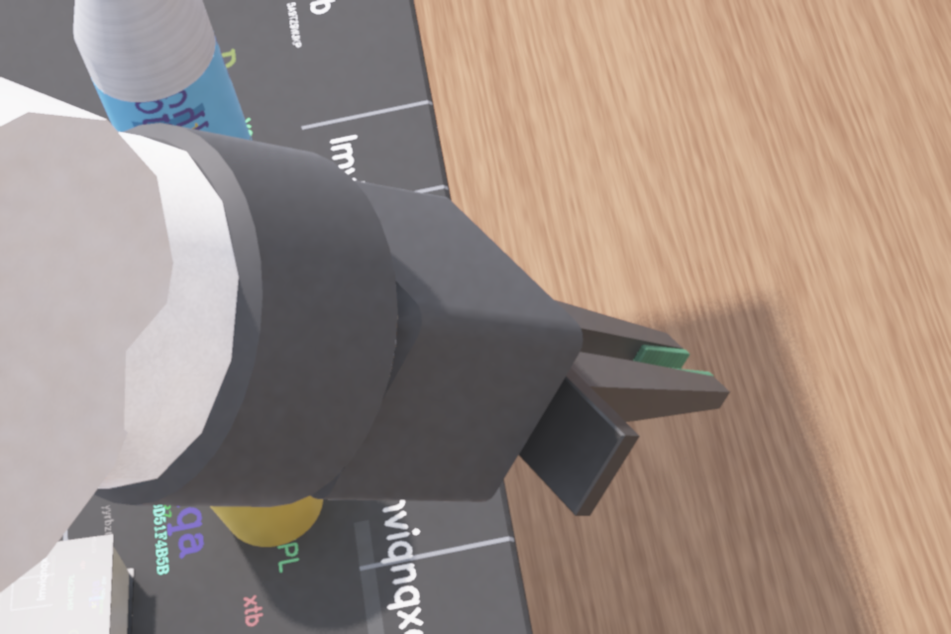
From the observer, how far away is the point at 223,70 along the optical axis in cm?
89.3

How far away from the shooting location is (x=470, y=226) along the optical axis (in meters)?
0.430

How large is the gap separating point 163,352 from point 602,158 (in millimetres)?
1479

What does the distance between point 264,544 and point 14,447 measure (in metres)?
0.555

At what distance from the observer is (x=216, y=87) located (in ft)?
2.907

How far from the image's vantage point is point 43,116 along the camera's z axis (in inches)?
11.16

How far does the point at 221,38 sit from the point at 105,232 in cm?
75.5

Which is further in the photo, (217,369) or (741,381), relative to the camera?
(741,381)

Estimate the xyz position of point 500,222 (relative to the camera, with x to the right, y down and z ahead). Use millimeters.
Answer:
(23, -87, 1765)

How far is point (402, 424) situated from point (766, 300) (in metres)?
1.316

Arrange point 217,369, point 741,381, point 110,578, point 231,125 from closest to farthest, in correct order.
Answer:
point 217,369 → point 110,578 → point 231,125 → point 741,381

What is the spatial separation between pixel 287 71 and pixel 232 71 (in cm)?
3.1

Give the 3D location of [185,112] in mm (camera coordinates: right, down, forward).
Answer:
(-133, -94, 878)

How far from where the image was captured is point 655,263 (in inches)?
67.51

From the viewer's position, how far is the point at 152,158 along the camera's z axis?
0.346 meters

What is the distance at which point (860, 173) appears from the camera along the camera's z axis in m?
1.741

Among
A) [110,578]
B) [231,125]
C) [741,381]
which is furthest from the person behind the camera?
[741,381]

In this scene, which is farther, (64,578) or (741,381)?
(741,381)

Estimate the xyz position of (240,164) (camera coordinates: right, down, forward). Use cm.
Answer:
(-4.4, -2.8, 35.5)

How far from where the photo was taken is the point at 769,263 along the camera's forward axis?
1.698 metres

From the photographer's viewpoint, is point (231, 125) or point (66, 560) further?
point (231, 125)

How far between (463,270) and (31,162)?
0.135 meters

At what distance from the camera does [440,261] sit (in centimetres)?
40.1
